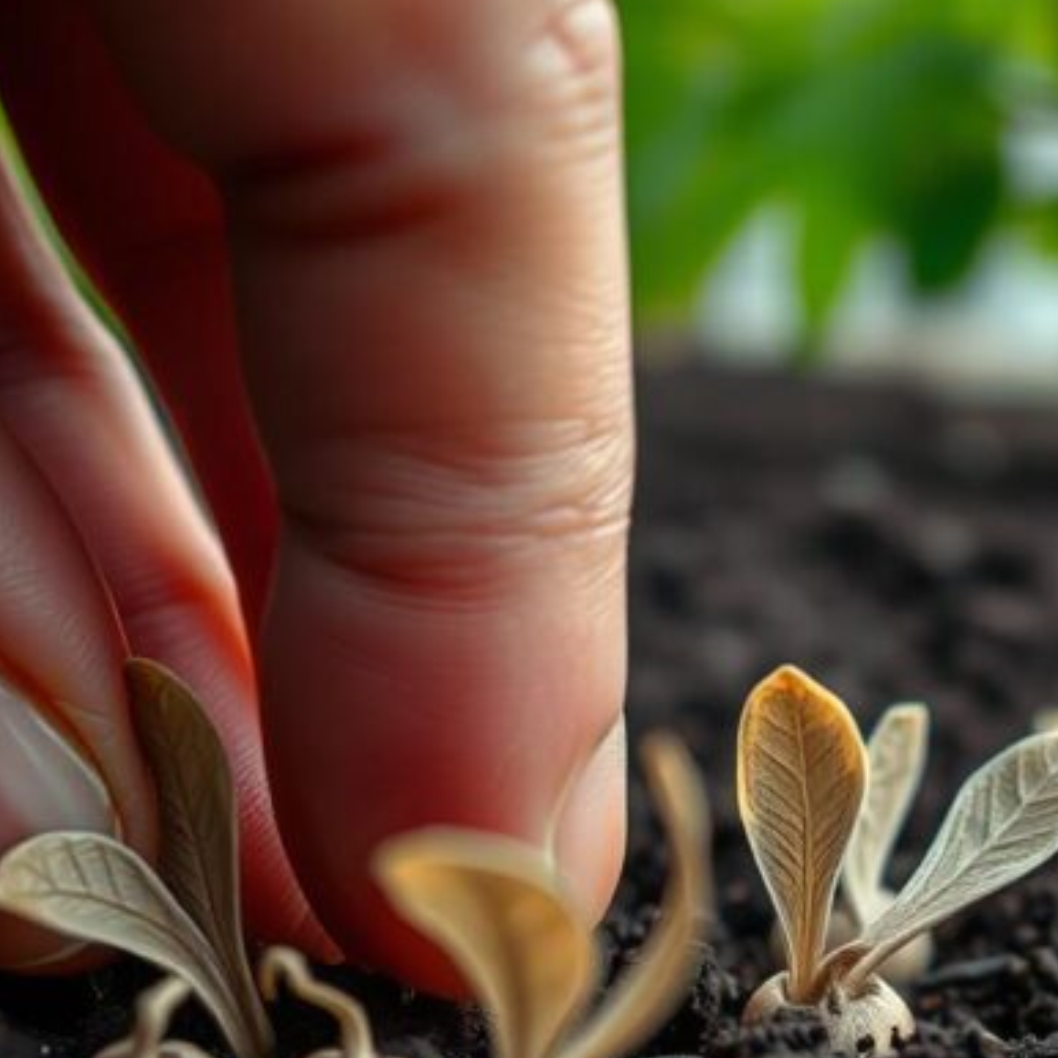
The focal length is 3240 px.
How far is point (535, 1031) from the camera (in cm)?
15.1
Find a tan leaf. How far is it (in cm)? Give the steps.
Pixel: (195, 820)
Edge pixels: (152, 661), (269, 1048)
Apparent size = sqrt((269 - 152)^2 + (1048 - 661)^2) = 404 px
Actual size: about 2.1 cm
Distance = focal length * actual size / apparent size = 3240 * 2.1 / 404 = 16.8 cm
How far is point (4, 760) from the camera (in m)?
0.171
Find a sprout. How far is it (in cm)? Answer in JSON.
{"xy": [541, 1026], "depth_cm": 15.1}
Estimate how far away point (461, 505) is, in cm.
16.6
